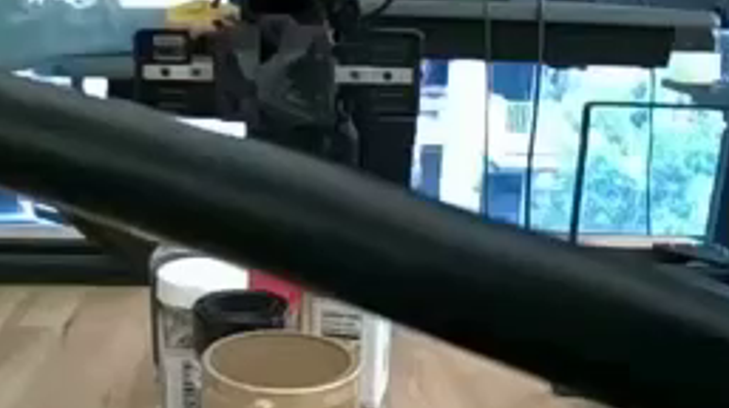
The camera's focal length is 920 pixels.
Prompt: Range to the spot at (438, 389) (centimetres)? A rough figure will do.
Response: approximately 57 centimetres

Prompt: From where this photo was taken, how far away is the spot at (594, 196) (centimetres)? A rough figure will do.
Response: approximately 284 centimetres

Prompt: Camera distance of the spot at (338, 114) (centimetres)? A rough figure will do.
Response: approximately 59 centimetres

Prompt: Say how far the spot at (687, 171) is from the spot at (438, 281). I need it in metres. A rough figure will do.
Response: approximately 2.98 metres

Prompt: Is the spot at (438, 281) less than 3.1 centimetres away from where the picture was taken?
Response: no

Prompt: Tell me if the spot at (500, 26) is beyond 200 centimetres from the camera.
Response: no

